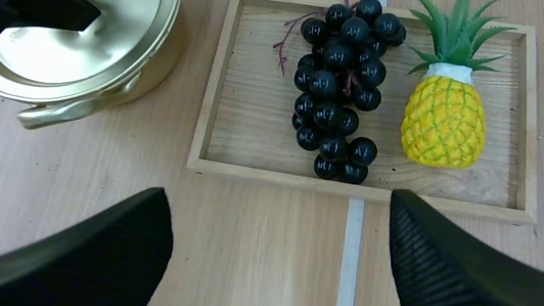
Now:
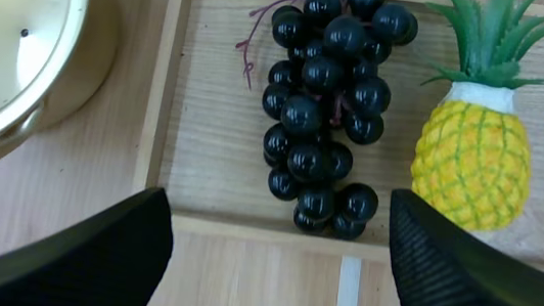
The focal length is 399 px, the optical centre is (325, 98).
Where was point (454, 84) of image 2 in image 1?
[430, 65]
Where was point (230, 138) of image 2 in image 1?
[266, 113]
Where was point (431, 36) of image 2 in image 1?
[416, 43]
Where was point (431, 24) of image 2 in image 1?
[416, 35]
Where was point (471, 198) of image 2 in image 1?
[442, 138]
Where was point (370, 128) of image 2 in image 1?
[371, 97]
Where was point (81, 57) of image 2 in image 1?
[165, 46]
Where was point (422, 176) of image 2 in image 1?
[409, 128]
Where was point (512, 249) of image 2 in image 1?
[480, 198]
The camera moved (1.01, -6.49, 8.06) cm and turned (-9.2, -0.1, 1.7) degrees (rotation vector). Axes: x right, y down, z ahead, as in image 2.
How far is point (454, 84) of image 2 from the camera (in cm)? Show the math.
Same point in image 1: (430, 65)
Lens distortion: small
With the camera's turn undone = (430, 65) rotated by (9.2, 0.1, -1.7) degrees = (432, -4)
Shift in y = -4 - 84 = -88 px
Pixels from centre = -4 - 98 = -102 px
Depth = (focal length * move down - pixels from centre * move ahead) / shift = (399 * (-6.49) - (-102) * 8.06) / (-88) = (-2589.51 - (-822.12)) / (-88) = -1767.39 / (-88) = 20.1 cm
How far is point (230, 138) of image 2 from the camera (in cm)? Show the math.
Same point in image 1: (266, 113)
Lens distortion: small
With the camera's turn undone = (266, 113) rotated by (9.2, 0.1, -1.7) degrees = (266, 50)
Shift in y = 50 - 138 = -88 px
Pixels from centre = 50 - 98 = -48 px
Depth = (focal length * move down - pixels from centre * move ahead) / shift = (399 * (-6.49) - (-48) * 8.06) / (-88) = (-2589.51 - (-386.88)) / (-88) = -2202.63 / (-88) = 25.0 cm
